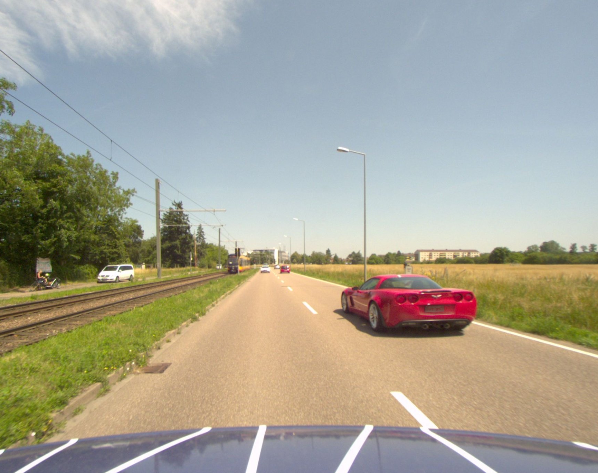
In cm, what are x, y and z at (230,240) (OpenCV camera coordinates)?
(-1766, 112, 7817)

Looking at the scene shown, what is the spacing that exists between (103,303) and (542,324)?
621 inches

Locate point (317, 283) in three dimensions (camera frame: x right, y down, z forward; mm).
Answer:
(1388, 3917, 26189)

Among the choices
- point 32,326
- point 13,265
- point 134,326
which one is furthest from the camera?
point 13,265

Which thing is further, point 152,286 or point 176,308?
point 152,286

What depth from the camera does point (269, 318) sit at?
9115 mm

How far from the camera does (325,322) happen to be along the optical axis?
8.71 meters

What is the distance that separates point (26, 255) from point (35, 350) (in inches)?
911

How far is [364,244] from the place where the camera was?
20097mm

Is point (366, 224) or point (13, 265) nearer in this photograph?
point (366, 224)

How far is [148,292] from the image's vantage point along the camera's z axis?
18649 mm

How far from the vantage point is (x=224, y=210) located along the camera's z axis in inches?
1322

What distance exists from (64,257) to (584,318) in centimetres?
3292

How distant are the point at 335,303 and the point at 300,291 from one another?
19.3 feet

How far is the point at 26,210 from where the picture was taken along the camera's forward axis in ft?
69.0

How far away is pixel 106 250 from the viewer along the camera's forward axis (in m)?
32.4

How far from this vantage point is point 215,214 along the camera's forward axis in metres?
33.5

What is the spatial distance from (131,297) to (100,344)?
11549 millimetres

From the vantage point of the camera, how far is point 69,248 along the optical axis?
25571mm

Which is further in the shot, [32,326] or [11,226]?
[11,226]

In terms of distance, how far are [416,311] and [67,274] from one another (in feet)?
107

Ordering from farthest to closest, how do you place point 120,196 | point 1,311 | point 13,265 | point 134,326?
point 120,196 → point 13,265 → point 1,311 → point 134,326

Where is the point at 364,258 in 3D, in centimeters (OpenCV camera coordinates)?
(389, 141, 1998)
